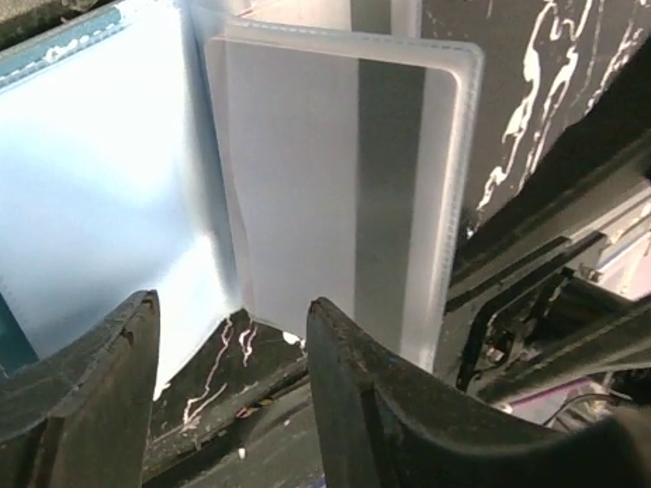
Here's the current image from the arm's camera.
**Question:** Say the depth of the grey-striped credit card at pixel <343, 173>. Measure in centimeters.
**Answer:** 13.3 centimeters, roughly.

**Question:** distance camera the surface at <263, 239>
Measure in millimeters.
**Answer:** 155 millimeters from the camera.

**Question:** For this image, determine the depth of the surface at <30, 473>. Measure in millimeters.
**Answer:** The camera is 60 millimeters from the surface at <30, 473>.

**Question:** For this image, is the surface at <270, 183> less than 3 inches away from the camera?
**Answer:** no

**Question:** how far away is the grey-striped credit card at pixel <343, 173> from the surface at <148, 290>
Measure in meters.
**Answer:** About 0.055 meters apart.

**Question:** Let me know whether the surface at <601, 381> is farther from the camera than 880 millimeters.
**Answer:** no

